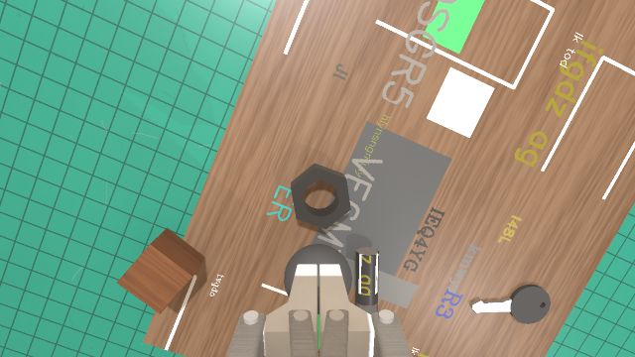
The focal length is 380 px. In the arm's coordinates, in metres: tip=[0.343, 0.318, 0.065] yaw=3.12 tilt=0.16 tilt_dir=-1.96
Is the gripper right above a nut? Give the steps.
Nut: at (328, 211)
Spot straight below the gripper: (309, 218)
Gap right in the image ≈ 0.011 m
Gap up in the image ≈ 0.008 m
Image right, in the arm's axes = (cos(yaw), sin(yaw)) = (cos(3.12), sin(3.12)) = (-1.000, 0.022)
Image up, in the arm's axes = (-sin(yaw), cos(yaw)) = (-0.022, -1.000)
Move = gap right · image right + gap up · image up = 0.011 · (-1.000, 0.022) + 0.008 · (-0.022, -1.000) = (-0.011, -0.008) m
Goal = tip + move = (0.343, 0.318) + (-0.011, -0.008) = (0.332, 0.310) m
Distance to move = √((-0.011)² + (-0.008)²) = 0.014 m
Lined up (within 0.02 m)? 0.014 < 0.02, so yes
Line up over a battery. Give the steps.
Battery: at (367, 279)
Spot straight below the gripper: (309, 218)
Gap right in the image ≈ 0.035 m
Gap up in the image ≈ -0.034 m
Image right, in the arm's axes = (cos(yaw), sin(yaw)) = (cos(3.12), sin(3.12)) = (-1.000, 0.022)
Image up, in the arm's axes = (-sin(yaw), cos(yaw)) = (-0.022, -1.000)
Move = gap right · image right + gap up · image up = 0.035 · (-1.000, 0.022) + (-0.034) · (-0.022, -1.000) = (-0.034, 0.035) m
Goal = tip + move = (0.343, 0.318) + (-0.034, 0.035) = (0.309, 0.353) m
Distance to move = √((-0.034)² + 0.035²) = 0.049 m
Lined up already (within 0.02 m)? 0.049 ≥ 0.02, so no
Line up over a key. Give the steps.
Key: at (520, 304)
Spot straight below the gripper: (309, 218)
Gap right in the image ≈ 0.139 m
Gap up in the image ≈ -0.062 m
Image right, in the arm's axes = (cos(yaw), sin(yaw)) = (cos(3.12), sin(3.12)) = (-1.000, 0.022)
Image up, in the arm's axes = (-sin(yaw), cos(yaw)) = (-0.022, -1.000)
Move = gap right · image right + gap up · image up = 0.139 · (-1.000, 0.022) + (-0.062) · (-0.022, -1.000) = (-0.138, 0.065) m
Goal = tip + move = (0.343, 0.318) + (-0.138, 0.065) = (0.205, 0.383) m
Distance to move = √((-0.138)² + 0.065²) = 0.153 m
Lined up already (within 0.02 m)? 0.153 ≥ 0.02, so no
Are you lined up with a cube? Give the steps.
Cube: at (162, 271)
Spot straight below the gripper: (309, 218)
Gap right in the image ≈ -0.082 m
Gap up in the image ≈ -0.018 m
Image right, in the arm's axes = (cos(yaw), sin(yaw)) = (cos(3.12), sin(3.12)) = (-1.000, 0.022)
Image up, in the arm's axes = (-sin(yaw), cos(yaw)) = (-0.022, -1.000)
Move = gap right · image right + gap up · image up = -0.082 · (-1.000, 0.022) + (-0.018) · (-0.022, -1.000) = (0.082, 0.016) m
Goal = tip + move = (0.343, 0.318) + (0.082, 0.016) = (0.425, 0.334) m
Distance to move = √(0.082² + 0.016²) = 0.084 m
Lined up (within 0.02 m)? 0.084 ≥ 0.02, so no
